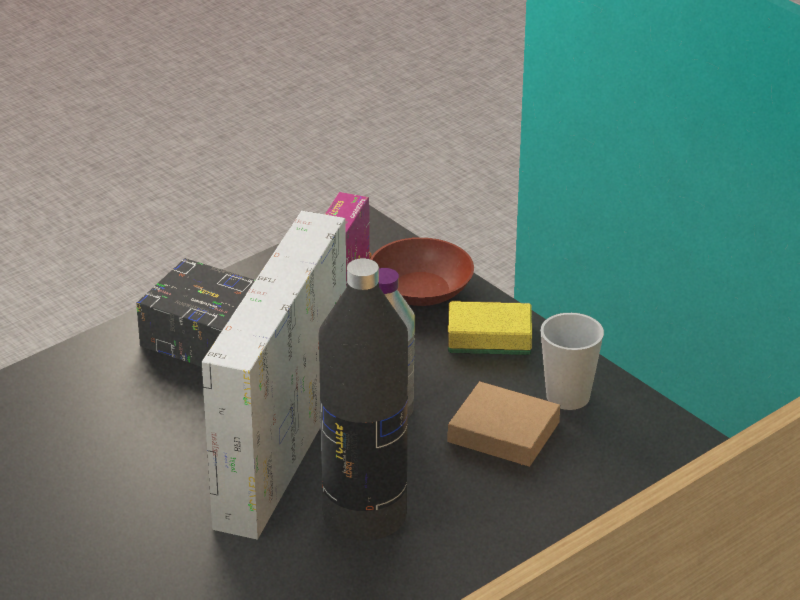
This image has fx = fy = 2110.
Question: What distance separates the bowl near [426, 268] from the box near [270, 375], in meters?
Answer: 0.49 meters.

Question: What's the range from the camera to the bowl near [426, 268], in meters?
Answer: 2.57 meters.

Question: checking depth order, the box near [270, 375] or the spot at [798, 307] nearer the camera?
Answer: The box near [270, 375].

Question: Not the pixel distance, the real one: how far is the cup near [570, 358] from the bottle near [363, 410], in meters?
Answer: 0.32 meters.

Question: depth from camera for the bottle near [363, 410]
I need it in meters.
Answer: 2.08 meters.

